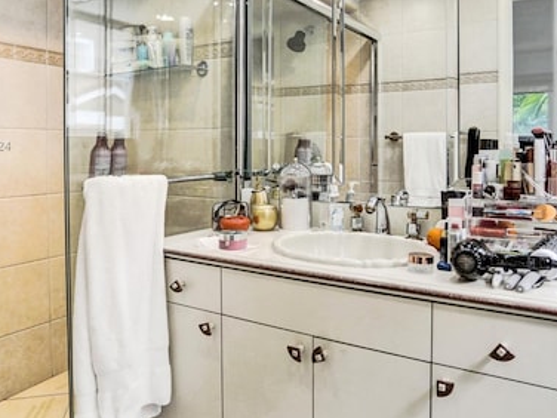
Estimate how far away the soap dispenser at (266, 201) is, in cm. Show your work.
Edge pixels: (261, 177), (261, 231)
Real span ≈ 22.0 cm
Span in pixels = 231 − 177 = 54 px
Focal length ≈ 480 px
Distance = focal length × real span ÷ span in pixels = 480 × 22.0 ÷ 54 = 195.6 cm
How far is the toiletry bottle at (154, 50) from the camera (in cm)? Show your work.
Edge pixels: (153, 27), (156, 68)
Real span ≈ 15.8 cm
Span in pixels = √((156 − 153)² + (68 − 27)²) = 41 px
Distance = focal length × real span ÷ span in pixels = 480 × 15.8 ÷ 41 = 185.0 cm
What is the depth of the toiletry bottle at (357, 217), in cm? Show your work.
Edge pixels: (357, 203), (357, 231)
Real span ≈ 10.7 cm
Span in pixels = 231 − 203 = 28 px
Distance = focal length × real span ÷ span in pixels = 480 × 10.7 ÷ 28 = 183.4 cm
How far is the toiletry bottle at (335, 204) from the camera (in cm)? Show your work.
Edge pixels: (336, 184), (335, 230)
Real span ≈ 17.8 cm
Span in pixels = √((336 − 335)² + (230 − 184)²) = 46 px
Distance = focal length × real span ÷ span in pixels = 480 × 17.8 ÷ 46 = 185.7 cm
